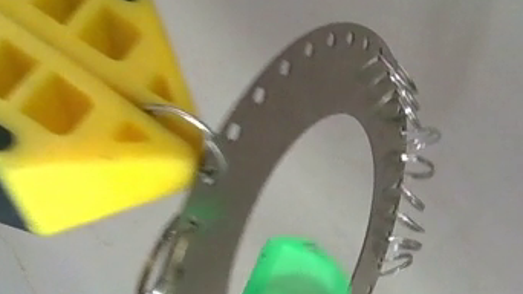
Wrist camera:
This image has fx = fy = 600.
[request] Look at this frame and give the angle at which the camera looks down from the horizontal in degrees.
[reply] 56°.
